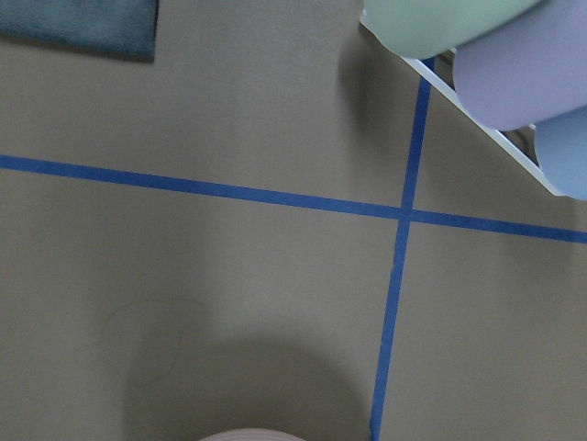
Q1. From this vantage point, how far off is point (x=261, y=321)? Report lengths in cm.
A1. 34.3 centimeters.

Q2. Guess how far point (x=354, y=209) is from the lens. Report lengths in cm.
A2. 34.5 centimeters.

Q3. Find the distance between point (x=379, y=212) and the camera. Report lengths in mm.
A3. 347 millimeters.

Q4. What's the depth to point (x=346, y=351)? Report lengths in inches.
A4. 13.8 inches.

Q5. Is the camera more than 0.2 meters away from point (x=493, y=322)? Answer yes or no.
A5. Yes.

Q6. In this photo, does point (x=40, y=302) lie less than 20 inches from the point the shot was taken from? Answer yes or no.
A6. Yes.

